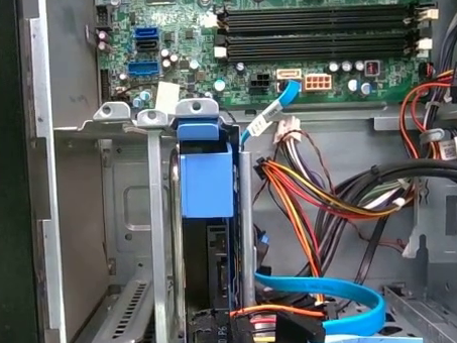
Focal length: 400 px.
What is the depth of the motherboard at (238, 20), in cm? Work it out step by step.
Physical span ≈ 24.0 cm
Edges: (97, 20), (434, 20)
Span in pixels = 434 - 97 = 337 px
Depth = focal length · physical span / span in pixels = 400 · 24.0 / 337 = 28.5 cm
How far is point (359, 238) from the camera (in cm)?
31.7
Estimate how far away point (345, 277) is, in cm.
31.8
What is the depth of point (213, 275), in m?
0.171
